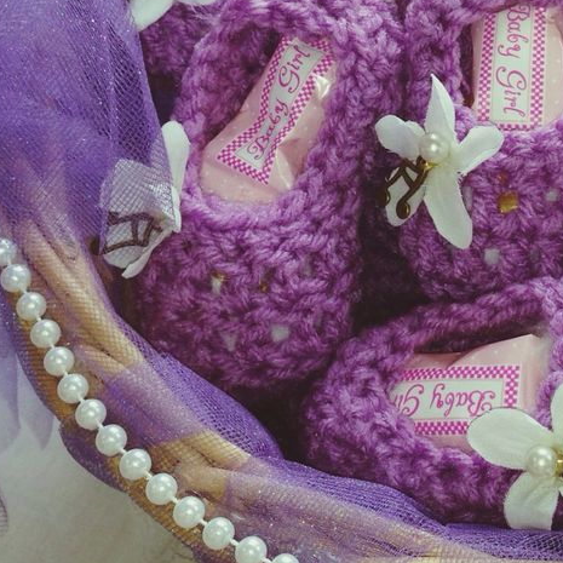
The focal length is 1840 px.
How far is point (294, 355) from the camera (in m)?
0.378
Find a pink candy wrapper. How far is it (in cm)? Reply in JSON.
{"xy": [271, 126], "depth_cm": 38.7}
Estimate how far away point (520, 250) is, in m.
0.383
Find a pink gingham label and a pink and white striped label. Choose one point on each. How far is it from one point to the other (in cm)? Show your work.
Pink gingham label: at (279, 105), depth ≈ 38.7 cm
Pink and white striped label: at (521, 67), depth ≈ 38.7 cm
Difference across the image ≈ 5.2 cm
Depth difference = 38.7 − 38.7 = 0.0 cm
Straight-line distance = √(difference across the image² + depth difference²) = √(5.2² + 0.0²) = 5.2 cm
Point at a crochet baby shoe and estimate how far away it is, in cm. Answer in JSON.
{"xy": [534, 356], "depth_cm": 37.0}
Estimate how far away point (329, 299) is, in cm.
37.9
